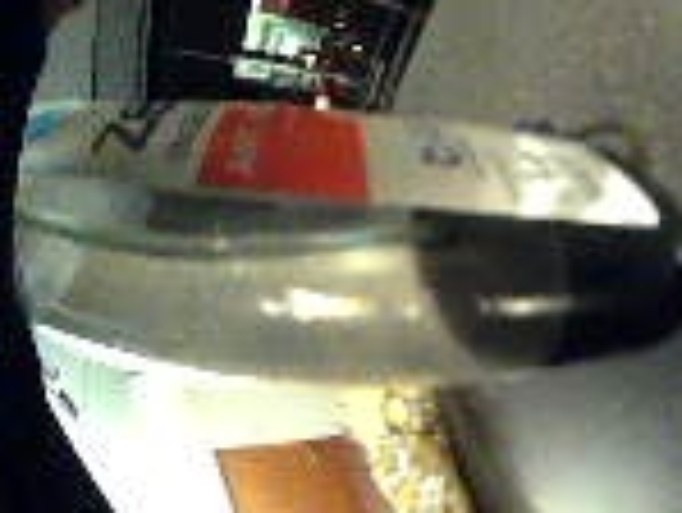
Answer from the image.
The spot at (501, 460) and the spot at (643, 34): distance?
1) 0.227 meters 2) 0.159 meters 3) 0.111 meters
1
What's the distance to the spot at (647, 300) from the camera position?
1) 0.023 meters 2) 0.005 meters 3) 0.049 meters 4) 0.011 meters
3
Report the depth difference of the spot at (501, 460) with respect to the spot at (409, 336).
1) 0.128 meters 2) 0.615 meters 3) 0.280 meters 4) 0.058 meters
1
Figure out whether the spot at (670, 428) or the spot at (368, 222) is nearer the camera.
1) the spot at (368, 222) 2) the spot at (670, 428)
1
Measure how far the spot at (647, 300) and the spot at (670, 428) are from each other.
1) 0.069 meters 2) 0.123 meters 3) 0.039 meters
1
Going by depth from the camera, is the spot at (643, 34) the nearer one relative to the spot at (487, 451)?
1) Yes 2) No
1
